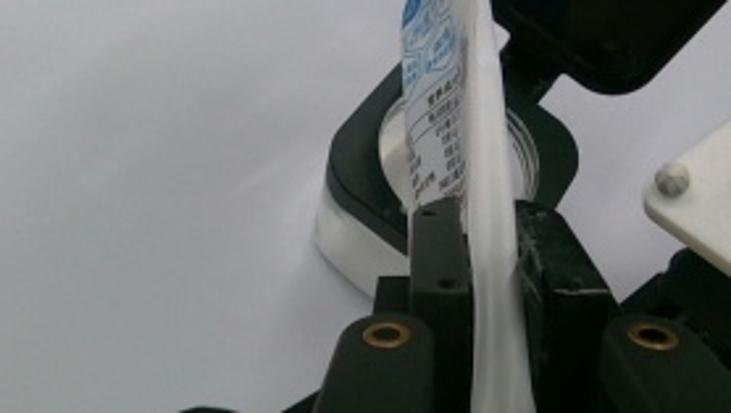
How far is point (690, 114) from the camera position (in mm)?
322

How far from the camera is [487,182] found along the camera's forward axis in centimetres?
9.8

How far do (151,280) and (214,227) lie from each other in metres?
0.03

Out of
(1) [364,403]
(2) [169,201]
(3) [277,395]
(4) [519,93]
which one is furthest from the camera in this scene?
(2) [169,201]

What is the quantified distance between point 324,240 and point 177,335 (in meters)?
0.07

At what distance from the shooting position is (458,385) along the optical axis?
3.14 inches

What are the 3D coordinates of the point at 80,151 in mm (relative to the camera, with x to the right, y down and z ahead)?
(-121, -23, 260)

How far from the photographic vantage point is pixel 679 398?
5.7 cm

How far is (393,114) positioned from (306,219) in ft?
0.28

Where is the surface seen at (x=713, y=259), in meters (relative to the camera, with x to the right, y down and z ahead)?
(0.053, 0.008, 0.081)

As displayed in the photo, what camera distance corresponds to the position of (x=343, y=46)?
30.3 cm

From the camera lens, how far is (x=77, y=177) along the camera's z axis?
0.26 metres

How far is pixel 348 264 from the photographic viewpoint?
23.3 cm

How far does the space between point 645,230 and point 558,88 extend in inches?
3.62

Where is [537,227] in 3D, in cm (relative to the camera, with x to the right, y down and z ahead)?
(3.0, 0.4, 9.7)

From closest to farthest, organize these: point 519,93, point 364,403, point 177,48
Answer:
point 364,403 < point 519,93 < point 177,48

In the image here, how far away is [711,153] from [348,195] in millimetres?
113

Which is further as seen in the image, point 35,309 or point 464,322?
point 35,309

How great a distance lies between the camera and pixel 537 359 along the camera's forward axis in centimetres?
8.0

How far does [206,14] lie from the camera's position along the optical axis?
298 millimetres

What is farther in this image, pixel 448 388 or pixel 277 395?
pixel 277 395

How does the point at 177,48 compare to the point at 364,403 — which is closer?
the point at 364,403

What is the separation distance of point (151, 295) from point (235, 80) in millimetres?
110
